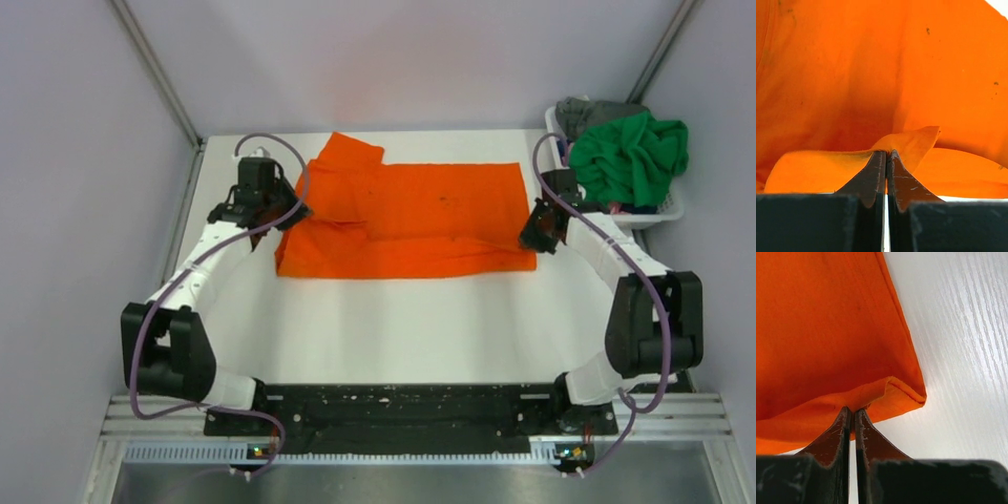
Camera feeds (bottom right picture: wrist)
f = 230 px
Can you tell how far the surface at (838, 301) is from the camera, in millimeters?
The depth is 185 millimeters.
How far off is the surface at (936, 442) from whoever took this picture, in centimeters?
It's roughly 22.4 centimeters from the lens.
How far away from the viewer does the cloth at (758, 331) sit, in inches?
Maybe 8.1 inches.
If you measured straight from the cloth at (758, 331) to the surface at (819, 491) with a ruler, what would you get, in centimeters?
~20.9 centimeters
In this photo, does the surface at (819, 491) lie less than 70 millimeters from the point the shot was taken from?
Yes.
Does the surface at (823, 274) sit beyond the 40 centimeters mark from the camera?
No.
